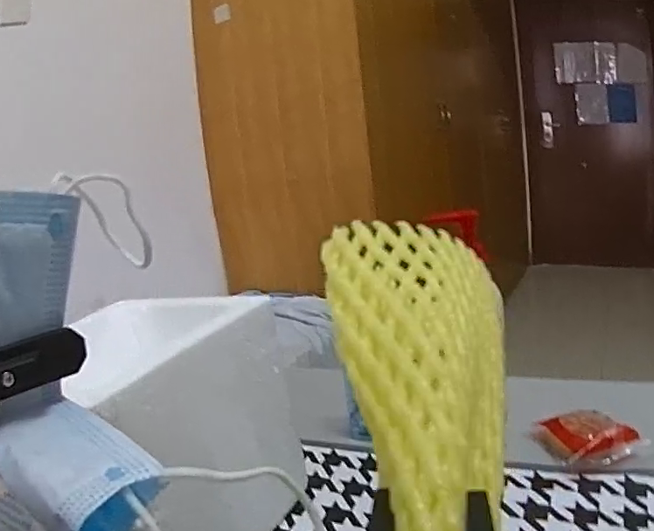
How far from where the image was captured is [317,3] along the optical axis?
4.707 ft

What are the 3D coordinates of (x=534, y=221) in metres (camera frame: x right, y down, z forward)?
(1.480, -0.354, 3.681)

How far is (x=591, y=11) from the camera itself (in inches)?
122.44

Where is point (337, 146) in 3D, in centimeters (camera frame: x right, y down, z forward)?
(2.3, -34.4, 152.1)

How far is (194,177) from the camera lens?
1.718m

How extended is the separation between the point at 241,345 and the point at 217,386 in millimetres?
35

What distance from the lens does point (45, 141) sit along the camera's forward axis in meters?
1.227

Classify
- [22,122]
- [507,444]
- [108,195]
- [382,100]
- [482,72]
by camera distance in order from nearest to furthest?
[507,444] → [22,122] → [108,195] → [382,100] → [482,72]

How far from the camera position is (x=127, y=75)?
4.744 feet

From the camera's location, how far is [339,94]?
4.841 ft

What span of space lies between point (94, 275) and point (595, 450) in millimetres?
1328

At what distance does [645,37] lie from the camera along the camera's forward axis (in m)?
2.962

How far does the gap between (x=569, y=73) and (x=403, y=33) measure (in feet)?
7.255

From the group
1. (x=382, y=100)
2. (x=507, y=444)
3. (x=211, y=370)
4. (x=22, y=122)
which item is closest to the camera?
(x=211, y=370)

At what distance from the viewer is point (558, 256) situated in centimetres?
364.7

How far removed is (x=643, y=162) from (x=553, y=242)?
903 mm

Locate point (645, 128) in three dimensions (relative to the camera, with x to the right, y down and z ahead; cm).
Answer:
(209.3, -103.6, 312.5)

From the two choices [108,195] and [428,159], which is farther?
[428,159]

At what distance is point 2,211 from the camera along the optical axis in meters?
0.173

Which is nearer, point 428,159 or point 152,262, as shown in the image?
point 152,262

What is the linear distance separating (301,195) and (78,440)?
1490mm

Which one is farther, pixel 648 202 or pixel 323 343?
pixel 648 202

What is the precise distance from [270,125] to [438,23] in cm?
90.6
